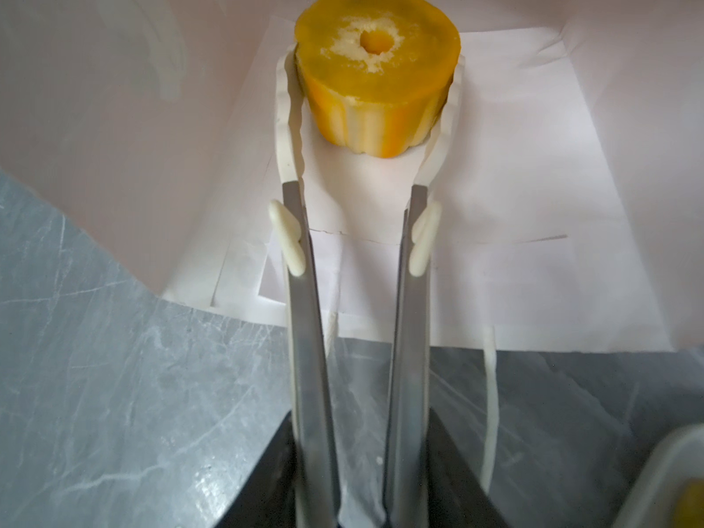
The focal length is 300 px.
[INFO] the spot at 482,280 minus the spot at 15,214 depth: -3.9 centimeters.
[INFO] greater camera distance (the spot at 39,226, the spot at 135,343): The spot at 39,226.
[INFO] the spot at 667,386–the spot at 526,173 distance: 11.9 centimeters.
